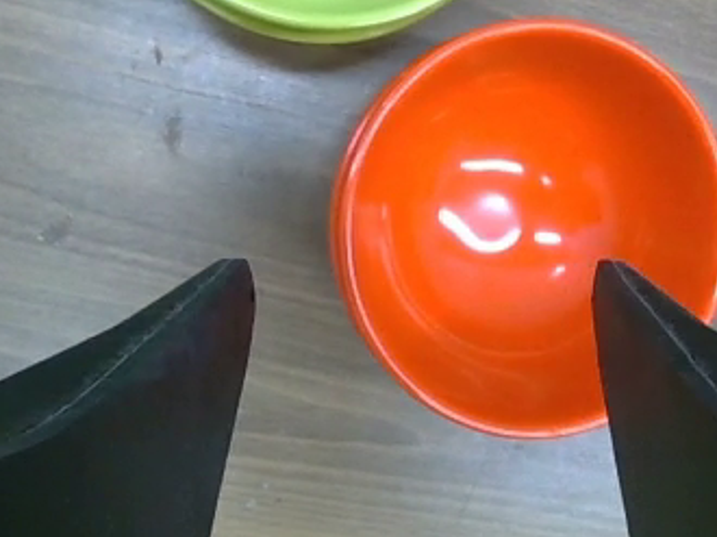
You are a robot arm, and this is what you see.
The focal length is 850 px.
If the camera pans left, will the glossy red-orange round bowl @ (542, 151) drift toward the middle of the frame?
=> No
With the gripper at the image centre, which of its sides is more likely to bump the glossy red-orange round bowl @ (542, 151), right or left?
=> Right
